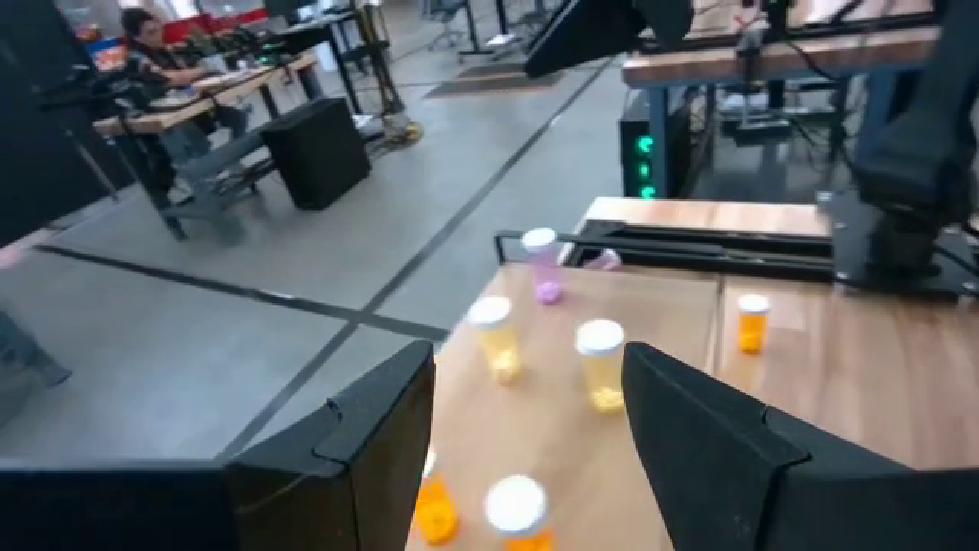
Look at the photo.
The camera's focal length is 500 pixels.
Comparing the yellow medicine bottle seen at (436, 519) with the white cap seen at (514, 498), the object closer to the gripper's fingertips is the white cap.
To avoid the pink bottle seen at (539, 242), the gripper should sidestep left.
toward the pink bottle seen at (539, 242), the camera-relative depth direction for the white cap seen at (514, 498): farther
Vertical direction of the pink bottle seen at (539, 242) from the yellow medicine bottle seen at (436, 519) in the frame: up
